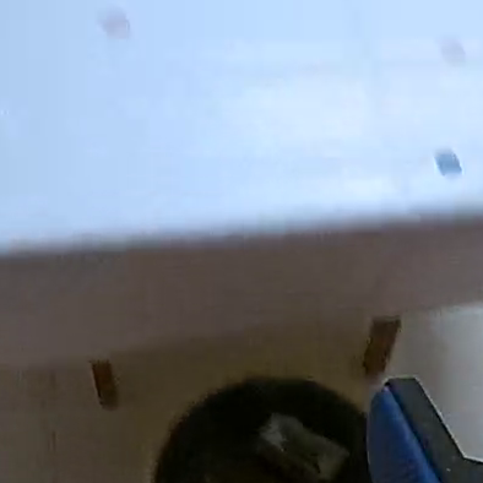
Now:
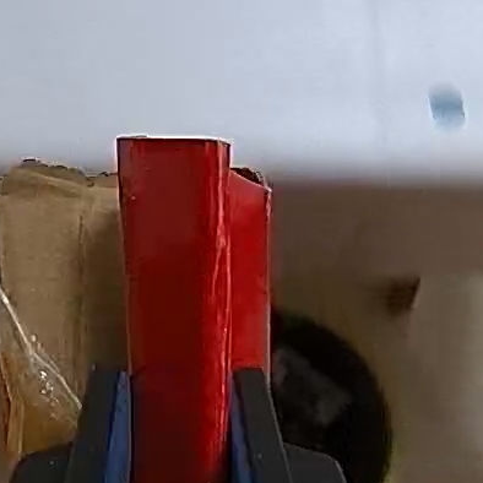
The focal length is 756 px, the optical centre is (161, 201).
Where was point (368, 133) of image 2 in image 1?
[394, 187]
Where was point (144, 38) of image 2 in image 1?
[222, 134]
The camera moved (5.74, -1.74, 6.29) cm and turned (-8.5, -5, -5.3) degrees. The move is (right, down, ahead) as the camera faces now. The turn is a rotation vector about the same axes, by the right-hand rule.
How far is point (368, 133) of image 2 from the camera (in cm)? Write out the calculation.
Same point in image 1: (394, 187)
Lens distortion: too large to triangulate
Depth ≈ 20.4 cm
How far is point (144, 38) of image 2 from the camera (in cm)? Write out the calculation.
Same point in image 1: (222, 134)
Lens distortion: small
Corrected for the turn = (222, 134) rotated by (8.5, 5, 5.3) degrees = (303, 27)
Shift in x = 303 - 144 = 159 px
Pixels from centre = 303 - 161 = 142 px
Depth = (focal length · move right - pixels from centre · move ahead) / shift = (756 · 5.74 - 142 · 6.29) / 159 = (4339.44 - 893.18) / 159 = 3446.26 / 159 = 21.7 cm
